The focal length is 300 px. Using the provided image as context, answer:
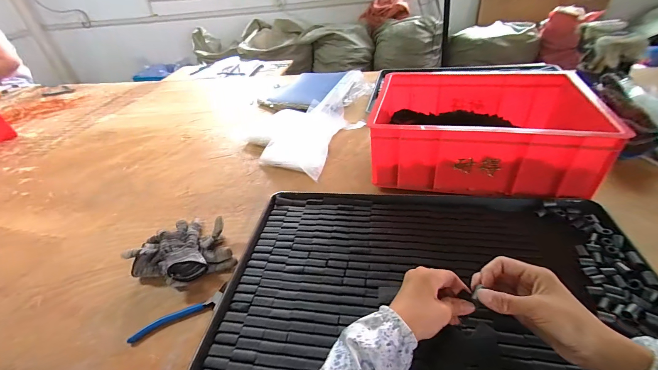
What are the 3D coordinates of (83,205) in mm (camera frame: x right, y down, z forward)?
(-581, 48, 719)

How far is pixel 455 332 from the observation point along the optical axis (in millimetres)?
375

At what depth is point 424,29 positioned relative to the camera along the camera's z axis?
7.579ft

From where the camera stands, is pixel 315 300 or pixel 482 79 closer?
pixel 315 300

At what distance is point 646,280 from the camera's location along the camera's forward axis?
40.7 centimetres

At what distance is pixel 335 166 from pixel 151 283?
0.440 meters

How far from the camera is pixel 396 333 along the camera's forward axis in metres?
0.315

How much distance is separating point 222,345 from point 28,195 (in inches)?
29.34

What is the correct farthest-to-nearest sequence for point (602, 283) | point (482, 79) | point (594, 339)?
1. point (482, 79)
2. point (602, 283)
3. point (594, 339)

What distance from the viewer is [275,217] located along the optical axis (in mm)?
590

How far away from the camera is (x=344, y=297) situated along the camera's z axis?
1.437ft

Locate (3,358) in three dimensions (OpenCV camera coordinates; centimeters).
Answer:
(-46.4, 24.8, 43.4)

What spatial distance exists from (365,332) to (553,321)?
183 millimetres

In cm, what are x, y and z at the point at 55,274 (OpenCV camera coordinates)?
(-49.5, 16.3, 55.0)

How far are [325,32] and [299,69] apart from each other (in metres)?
0.367

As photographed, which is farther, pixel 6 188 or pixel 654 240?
pixel 6 188

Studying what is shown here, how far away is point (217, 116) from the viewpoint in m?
1.043

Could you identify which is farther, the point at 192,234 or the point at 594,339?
the point at 192,234

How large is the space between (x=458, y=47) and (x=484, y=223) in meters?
2.231

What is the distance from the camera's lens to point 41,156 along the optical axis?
939 mm

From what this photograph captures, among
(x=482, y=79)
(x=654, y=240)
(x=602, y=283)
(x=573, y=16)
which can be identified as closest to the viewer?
(x=602, y=283)

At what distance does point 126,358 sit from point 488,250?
21.70 inches

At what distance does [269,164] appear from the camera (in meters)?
0.761
